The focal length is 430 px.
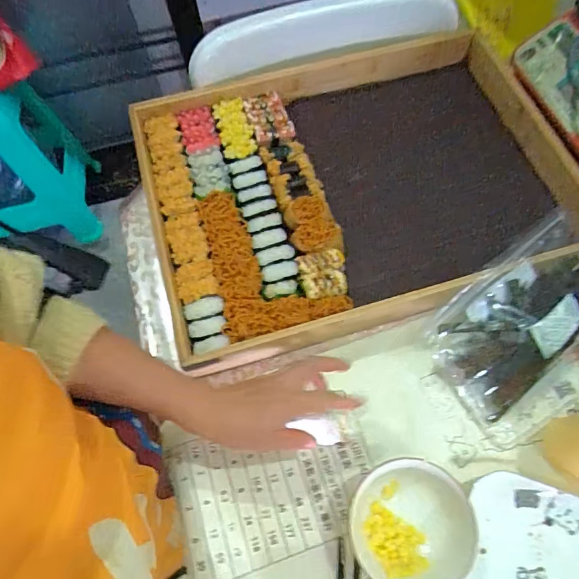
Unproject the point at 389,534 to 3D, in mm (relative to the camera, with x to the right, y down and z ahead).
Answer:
(101, 247, 429)

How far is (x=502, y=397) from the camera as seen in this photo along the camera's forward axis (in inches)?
19.09

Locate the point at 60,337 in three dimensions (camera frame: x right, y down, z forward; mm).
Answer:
(-179, 38, 345)

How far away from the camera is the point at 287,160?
62.0 centimetres

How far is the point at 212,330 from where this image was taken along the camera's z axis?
1.693 feet

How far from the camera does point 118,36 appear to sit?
4.413ft

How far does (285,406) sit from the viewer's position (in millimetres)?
404

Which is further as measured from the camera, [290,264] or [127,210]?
[127,210]

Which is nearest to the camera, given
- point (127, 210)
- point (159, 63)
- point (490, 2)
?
point (127, 210)

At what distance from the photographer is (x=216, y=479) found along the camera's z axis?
1.561 feet

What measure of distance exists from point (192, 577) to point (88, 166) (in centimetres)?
154.2

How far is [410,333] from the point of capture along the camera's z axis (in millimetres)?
534

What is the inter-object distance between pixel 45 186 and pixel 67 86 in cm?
40.3

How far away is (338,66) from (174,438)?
1.901 ft

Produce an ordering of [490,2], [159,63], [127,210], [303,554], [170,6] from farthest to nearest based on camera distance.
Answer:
[159,63], [170,6], [490,2], [127,210], [303,554]

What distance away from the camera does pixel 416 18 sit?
710 mm

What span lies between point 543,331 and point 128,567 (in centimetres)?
46.5

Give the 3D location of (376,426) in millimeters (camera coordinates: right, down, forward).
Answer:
(103, 161, 500)

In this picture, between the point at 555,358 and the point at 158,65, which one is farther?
the point at 158,65

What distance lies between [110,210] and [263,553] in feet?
4.59

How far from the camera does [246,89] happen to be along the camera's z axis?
25.80 inches

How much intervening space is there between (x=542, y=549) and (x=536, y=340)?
0.709 feet

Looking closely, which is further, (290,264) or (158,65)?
(158,65)
